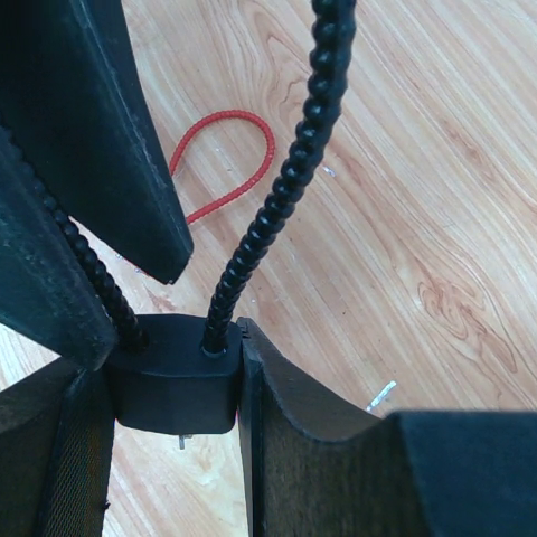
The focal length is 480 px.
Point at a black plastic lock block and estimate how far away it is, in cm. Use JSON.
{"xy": [173, 385], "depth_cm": 11.5}
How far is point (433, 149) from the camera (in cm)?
33.6
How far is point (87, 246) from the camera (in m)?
0.090
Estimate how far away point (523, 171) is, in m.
0.330
